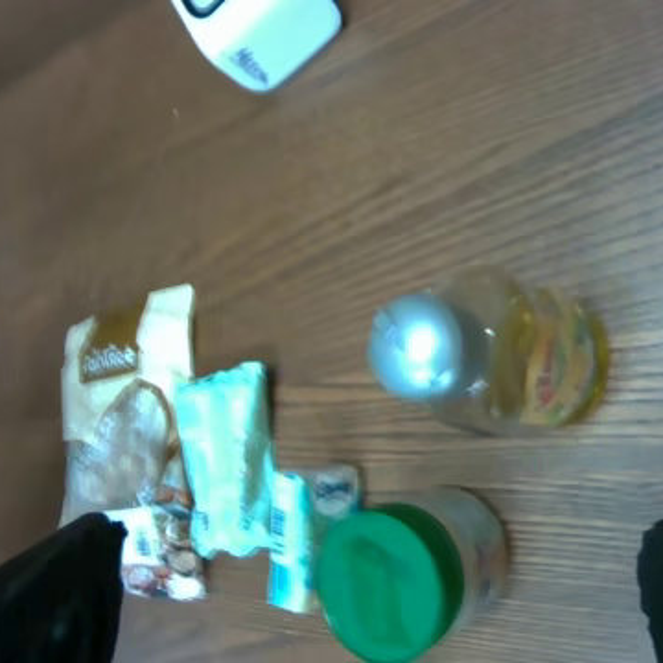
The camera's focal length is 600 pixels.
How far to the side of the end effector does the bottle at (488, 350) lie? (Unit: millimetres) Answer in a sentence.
The lateral move that lines the hand up with the bottle at (488, 350) is 28 millimetres to the right.
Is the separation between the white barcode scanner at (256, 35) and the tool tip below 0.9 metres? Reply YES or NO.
YES
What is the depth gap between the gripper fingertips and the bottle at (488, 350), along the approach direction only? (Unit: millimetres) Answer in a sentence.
Measured along the approach axis, the fingertips are short of the bottle at (488, 350) by 91 millimetres.
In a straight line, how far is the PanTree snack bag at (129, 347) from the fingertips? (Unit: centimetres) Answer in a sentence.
The PanTree snack bag at (129, 347) is located 42.1 centimetres from the end effector's fingertips.
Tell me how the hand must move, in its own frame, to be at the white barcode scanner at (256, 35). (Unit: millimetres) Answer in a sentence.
You'd move 95 millimetres to the left, 84 millimetres up and 366 millimetres forward.
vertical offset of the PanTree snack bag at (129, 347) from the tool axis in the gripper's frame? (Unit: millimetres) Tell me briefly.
It's 134 millimetres down.
